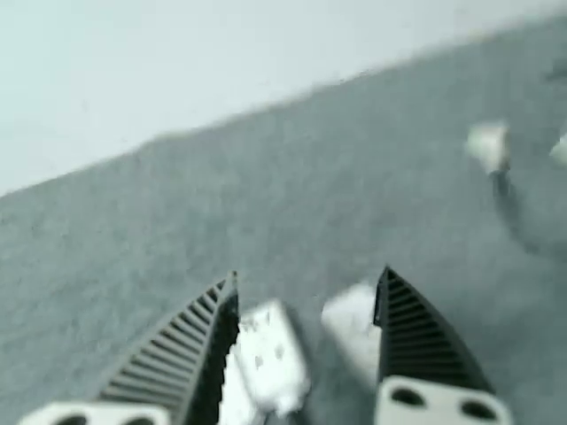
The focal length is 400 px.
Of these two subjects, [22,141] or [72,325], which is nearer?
[72,325]

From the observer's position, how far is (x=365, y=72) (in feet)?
1.470

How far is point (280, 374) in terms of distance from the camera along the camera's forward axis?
19.8 cm

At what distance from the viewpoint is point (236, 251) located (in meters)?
0.290

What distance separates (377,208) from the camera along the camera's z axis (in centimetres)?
28.3

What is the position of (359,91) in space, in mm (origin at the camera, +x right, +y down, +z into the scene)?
(81, -128, 418)

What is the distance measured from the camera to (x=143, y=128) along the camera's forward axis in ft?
1.408

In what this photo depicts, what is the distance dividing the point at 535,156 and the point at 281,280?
19.9cm

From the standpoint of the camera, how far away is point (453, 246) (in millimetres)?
242

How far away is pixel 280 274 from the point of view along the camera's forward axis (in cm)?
26.4

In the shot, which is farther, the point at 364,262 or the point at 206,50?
the point at 206,50

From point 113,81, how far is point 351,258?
295 millimetres

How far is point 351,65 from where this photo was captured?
441mm

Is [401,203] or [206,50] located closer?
[401,203]

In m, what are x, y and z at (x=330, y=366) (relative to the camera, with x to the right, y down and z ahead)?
(0.025, 0.080, 0.210)

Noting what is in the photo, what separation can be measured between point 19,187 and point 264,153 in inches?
10.95

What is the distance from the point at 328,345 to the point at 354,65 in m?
0.330

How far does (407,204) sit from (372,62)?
0.233m

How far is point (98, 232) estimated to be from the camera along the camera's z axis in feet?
1.150

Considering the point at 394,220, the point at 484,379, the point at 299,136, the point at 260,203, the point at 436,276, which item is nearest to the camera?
the point at 484,379

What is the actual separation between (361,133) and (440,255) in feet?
0.507

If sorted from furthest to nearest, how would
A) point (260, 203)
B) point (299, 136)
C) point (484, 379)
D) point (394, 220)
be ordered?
1. point (299, 136)
2. point (260, 203)
3. point (394, 220)
4. point (484, 379)

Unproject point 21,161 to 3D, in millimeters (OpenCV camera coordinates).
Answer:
(-272, -55, 418)
